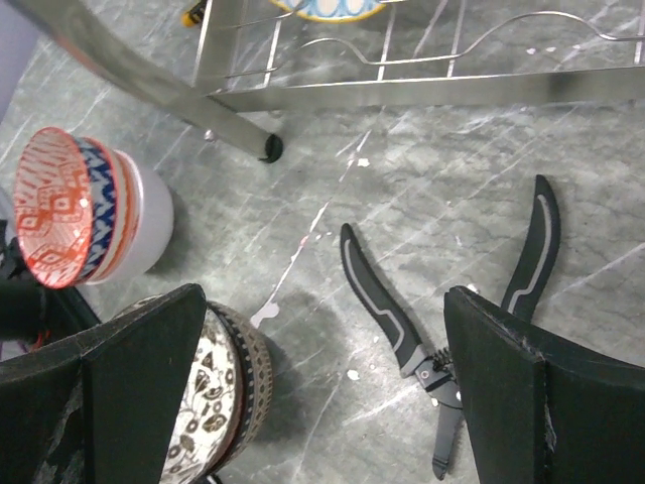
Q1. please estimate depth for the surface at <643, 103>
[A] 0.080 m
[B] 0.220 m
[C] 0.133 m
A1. B

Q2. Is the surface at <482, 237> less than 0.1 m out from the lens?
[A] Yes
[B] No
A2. B

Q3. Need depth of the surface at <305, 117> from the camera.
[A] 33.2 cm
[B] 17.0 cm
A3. A

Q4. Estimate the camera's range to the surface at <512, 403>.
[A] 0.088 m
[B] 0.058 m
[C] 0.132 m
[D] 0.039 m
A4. A

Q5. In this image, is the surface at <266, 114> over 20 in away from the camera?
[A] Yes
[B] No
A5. B

